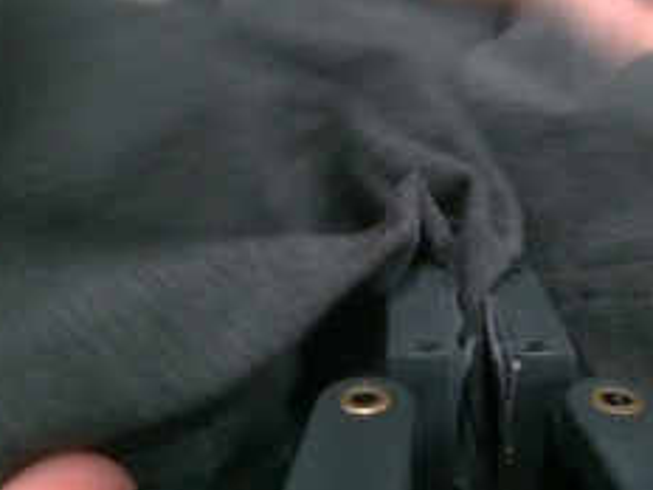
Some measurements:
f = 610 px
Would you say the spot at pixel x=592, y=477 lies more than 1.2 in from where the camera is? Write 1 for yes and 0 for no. 1
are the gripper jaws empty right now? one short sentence No, there's material pinched between them.
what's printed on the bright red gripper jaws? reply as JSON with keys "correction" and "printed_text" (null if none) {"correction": "the gripper jaws are dark grey, not bright red", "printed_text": null}
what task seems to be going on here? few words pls gripping or handling dark cloth
